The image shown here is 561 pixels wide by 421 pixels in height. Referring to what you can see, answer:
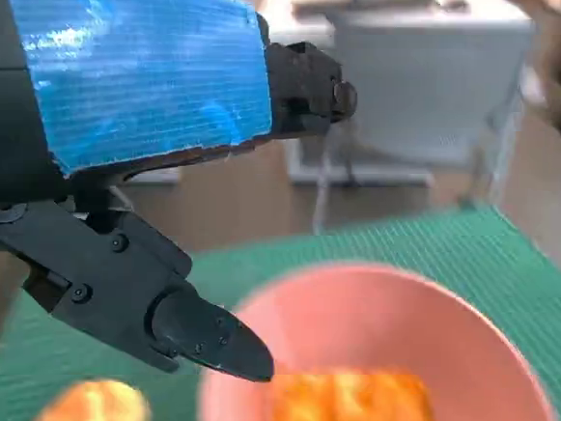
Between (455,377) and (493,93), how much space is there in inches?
35.69

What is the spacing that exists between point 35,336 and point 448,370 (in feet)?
1.28

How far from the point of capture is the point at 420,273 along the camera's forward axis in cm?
41.4

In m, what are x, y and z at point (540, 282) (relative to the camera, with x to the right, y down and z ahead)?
(0.267, 0.074, 0.394)

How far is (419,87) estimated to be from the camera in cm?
101.6

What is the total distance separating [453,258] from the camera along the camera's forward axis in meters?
0.43

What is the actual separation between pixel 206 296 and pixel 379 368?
18.7 centimetres

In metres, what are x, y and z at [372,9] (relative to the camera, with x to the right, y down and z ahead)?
(0.244, -0.537, 1.005)

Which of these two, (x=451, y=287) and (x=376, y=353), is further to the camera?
(x=451, y=287)

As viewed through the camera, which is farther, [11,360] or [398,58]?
[398,58]

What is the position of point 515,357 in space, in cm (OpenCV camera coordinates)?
(15.3, 9.6, 25.1)

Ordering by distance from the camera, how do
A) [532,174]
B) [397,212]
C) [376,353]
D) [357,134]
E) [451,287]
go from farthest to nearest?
[532,174] → [397,212] → [357,134] → [451,287] → [376,353]

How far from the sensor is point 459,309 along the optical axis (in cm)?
28.6

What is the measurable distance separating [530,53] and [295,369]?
0.97 metres

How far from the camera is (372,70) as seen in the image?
1.01m

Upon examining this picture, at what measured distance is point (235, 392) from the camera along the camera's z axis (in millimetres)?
246

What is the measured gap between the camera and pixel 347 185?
166.4 cm

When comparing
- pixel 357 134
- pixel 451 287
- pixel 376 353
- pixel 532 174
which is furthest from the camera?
pixel 532 174

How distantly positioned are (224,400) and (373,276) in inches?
5.85

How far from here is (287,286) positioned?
304mm

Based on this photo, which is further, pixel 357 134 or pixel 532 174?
pixel 532 174

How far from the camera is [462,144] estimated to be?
110.9cm

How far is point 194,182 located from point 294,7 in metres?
0.90
